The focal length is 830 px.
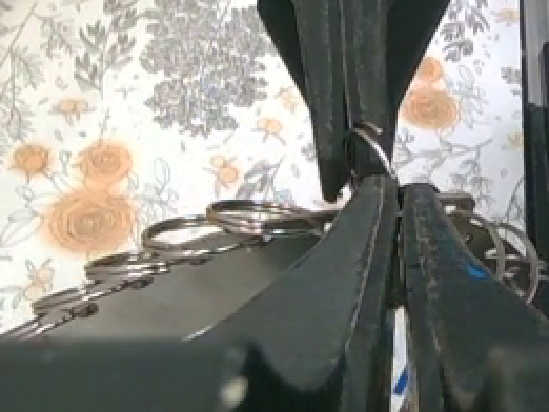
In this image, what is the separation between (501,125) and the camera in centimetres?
52.7

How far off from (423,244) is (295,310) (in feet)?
0.087

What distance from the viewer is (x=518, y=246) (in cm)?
45.8

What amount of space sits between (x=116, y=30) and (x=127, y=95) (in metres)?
0.065

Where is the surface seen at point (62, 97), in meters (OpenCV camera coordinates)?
(-0.125, -0.066, 0.511)

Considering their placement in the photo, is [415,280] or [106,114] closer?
[415,280]

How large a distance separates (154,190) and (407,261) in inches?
14.66

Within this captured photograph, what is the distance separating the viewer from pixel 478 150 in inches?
20.09

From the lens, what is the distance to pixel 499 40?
585mm

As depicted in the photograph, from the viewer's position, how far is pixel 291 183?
480 millimetres

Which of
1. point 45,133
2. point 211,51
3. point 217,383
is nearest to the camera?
point 217,383

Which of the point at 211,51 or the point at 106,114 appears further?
the point at 211,51

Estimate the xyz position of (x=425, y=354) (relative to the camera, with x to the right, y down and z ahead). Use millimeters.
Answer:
(14, 14, 78)

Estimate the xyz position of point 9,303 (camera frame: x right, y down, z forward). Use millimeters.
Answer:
(-122, 44, 419)

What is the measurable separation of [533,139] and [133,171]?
24.7 centimetres

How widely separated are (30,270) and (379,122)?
0.311 meters

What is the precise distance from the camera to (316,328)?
0.084 meters

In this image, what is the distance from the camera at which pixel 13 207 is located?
1.495ft

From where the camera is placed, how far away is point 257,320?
87mm

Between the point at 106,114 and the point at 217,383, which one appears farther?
the point at 106,114

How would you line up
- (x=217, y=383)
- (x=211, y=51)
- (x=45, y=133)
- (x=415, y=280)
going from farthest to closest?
(x=211, y=51) > (x=45, y=133) > (x=415, y=280) > (x=217, y=383)

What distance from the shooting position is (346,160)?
0.157m
